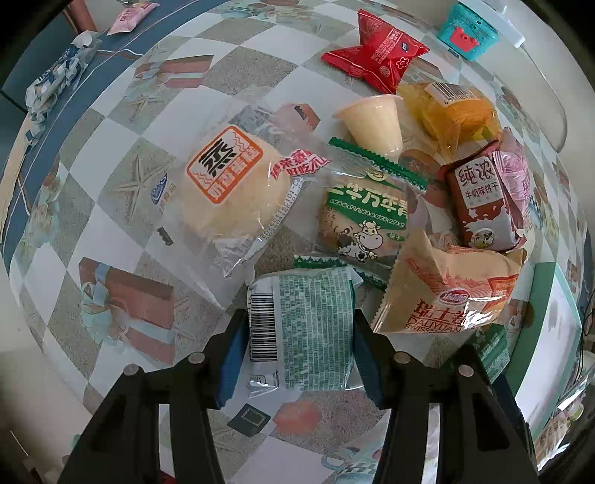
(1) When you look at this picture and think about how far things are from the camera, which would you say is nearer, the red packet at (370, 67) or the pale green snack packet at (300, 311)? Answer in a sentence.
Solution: Comparing the red packet at (370, 67) with the pale green snack packet at (300, 311), the nearer to the camera is the pale green snack packet.
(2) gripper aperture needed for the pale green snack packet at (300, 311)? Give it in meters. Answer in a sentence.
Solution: The real width of the pale green snack packet at (300, 311) is roughly 0.048 m.
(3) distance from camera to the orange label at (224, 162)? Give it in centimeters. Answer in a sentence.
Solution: Measured from the camera, the orange label at (224, 162) is 8.6 cm away.
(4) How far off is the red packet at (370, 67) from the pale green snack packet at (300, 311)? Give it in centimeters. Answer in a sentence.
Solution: From the pale green snack packet at (300, 311) to the red packet at (370, 67) it is 19.1 cm.
